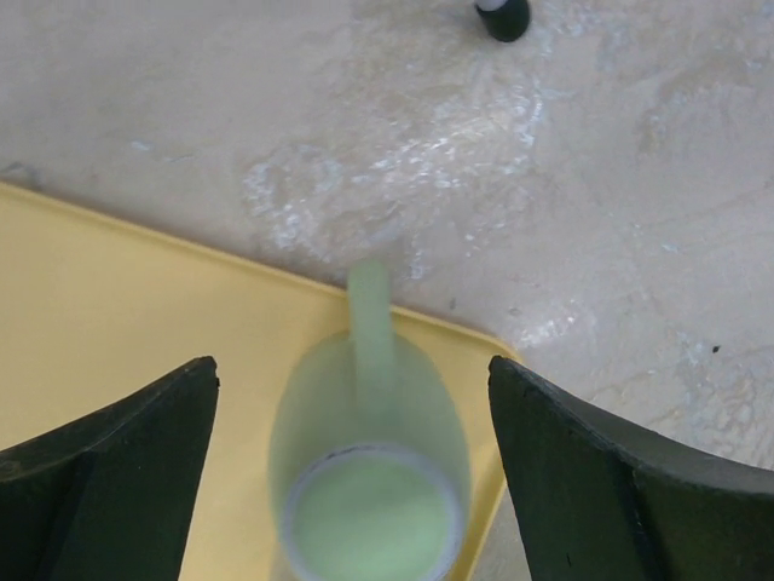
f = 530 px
If we keep only the pixel columns to the right of the green-handled mug at pixel column 368, row 441's center, is the black pawn at pixel column 513, row 24's center kept?
Answer:
Yes
Which way does the green-handled mug at pixel column 368, row 441 slide in the picture if it's pulled toward the black pawn at pixel column 513, row 24, right or left?
Answer:
Right
After turning the picture upside down, would the green-handled mug at pixel column 368, row 441 end up nearer the top edge than the black pawn at pixel column 513, row 24?
Answer:
Yes
